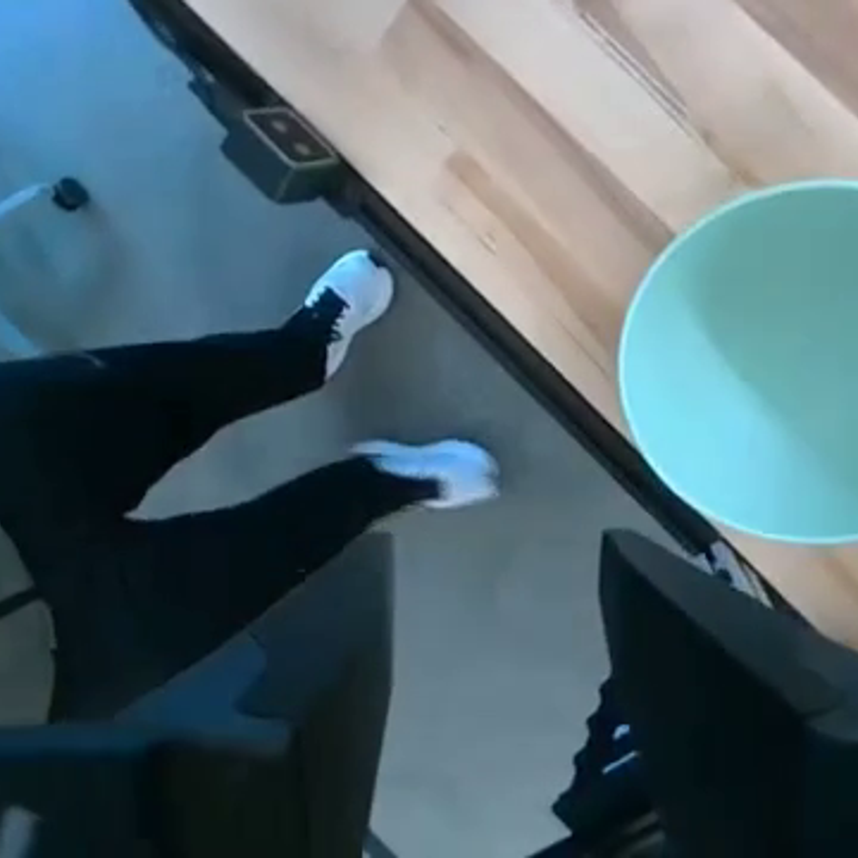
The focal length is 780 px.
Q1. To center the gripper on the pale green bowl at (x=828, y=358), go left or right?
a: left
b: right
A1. b

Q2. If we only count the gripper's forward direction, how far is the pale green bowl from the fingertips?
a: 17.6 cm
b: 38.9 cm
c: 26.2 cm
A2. c

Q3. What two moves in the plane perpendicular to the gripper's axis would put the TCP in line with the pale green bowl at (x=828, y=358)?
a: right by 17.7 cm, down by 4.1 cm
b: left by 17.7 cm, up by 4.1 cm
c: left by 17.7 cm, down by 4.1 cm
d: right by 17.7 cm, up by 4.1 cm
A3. a

